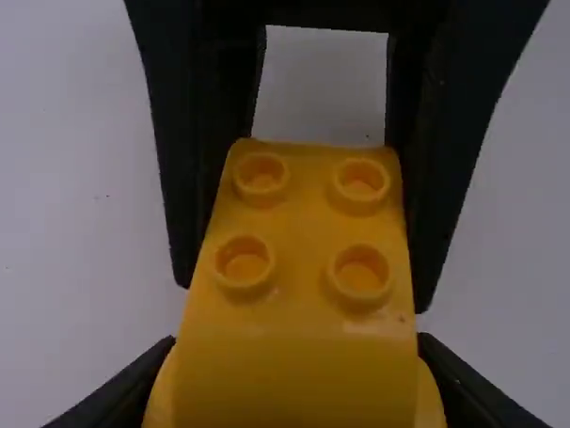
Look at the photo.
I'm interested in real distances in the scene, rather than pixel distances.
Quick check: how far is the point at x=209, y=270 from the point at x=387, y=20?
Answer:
Approximately 81 millimeters
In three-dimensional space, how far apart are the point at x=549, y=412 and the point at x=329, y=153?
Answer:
Approximately 91 millimeters
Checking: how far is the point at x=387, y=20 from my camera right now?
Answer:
Approximately 96 millimeters
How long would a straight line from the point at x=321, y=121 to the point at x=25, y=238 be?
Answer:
Approximately 123 millimeters
